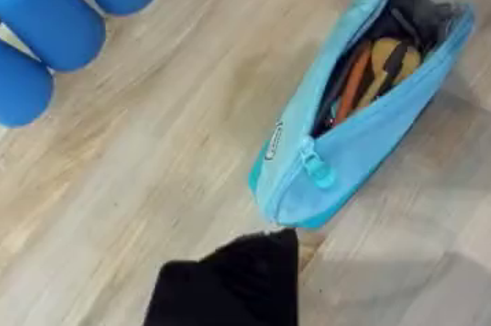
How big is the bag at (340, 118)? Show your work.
Actual size ≈ 23.5 cm
Endpoints: (266, 217), (430, 0)
Apparent size = √((430 - 266)² + (217 - 0)²) = 272 px
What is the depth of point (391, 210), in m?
0.436
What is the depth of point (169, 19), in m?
0.498
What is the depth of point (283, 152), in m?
0.379
